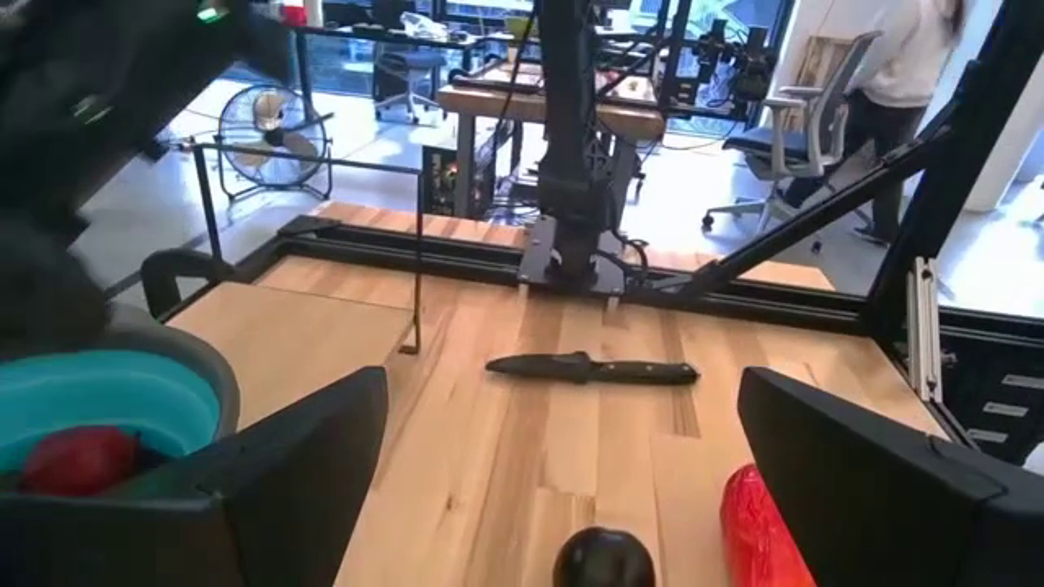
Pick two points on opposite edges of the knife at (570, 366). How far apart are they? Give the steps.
Physical size ≈ 20.1 cm
Edges: (486, 364), (695, 370)
Apparent size = √((695 − 486)² + (370 − 364)²) = 209 px
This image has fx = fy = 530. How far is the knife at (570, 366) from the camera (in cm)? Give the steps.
Distance from the camera = focal length × physical size / apparent size = 530 × 20.1 / 209 = 51.0 cm
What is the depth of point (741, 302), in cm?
62.6
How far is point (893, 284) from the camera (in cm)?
57.8
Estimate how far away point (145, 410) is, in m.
0.303
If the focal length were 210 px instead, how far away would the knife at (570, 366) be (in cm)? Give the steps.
Distance from the camera = focal length × physical size / apparent size = 210 × 20.1 / 209 = 20.2 cm
